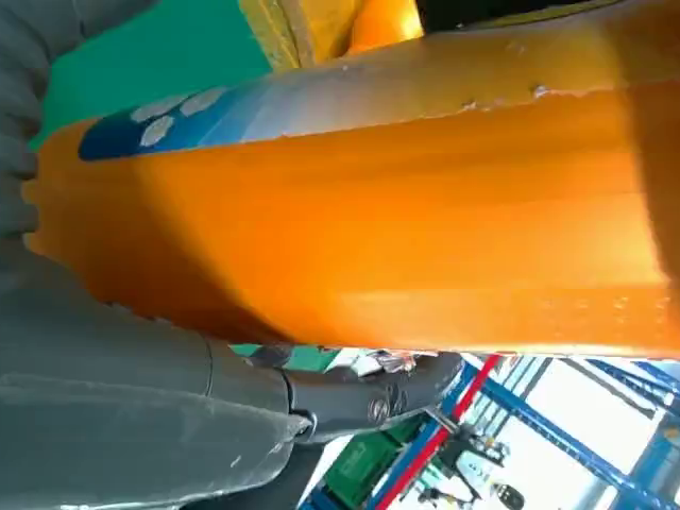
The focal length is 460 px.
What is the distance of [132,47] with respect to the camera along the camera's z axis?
0.272 m

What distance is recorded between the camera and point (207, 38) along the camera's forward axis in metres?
0.305

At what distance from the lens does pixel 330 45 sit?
0.376m

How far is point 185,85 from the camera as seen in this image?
0.312 m

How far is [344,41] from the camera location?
38.9cm

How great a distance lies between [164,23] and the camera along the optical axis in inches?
10.96

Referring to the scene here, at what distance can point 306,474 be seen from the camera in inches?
26.82

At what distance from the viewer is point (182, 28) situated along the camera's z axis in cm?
28.8

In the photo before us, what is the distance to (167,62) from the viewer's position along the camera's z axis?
29.4 centimetres
